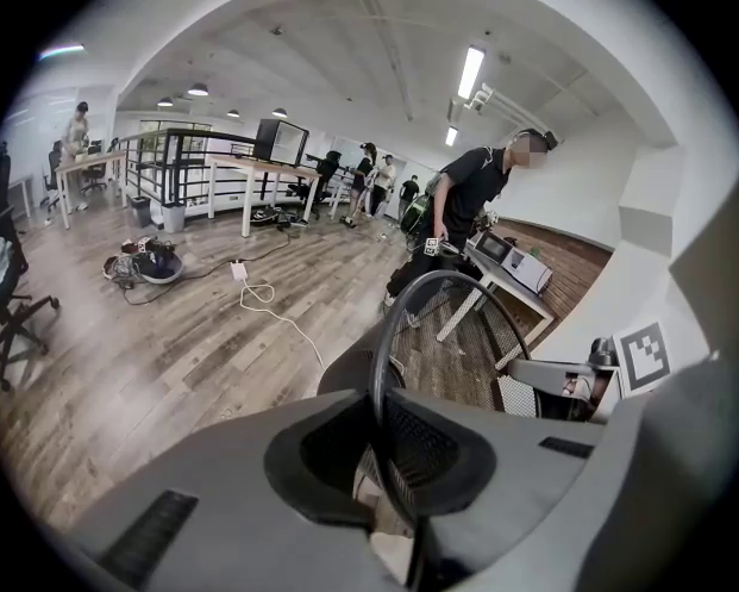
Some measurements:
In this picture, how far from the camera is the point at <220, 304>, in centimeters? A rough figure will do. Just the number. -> 96
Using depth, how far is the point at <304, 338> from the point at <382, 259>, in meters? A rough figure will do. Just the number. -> 1.86
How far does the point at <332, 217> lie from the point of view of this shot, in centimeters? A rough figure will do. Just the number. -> 330
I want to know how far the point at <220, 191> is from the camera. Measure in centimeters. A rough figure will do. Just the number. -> 182
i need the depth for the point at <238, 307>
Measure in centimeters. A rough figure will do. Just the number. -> 101
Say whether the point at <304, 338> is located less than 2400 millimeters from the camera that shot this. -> yes
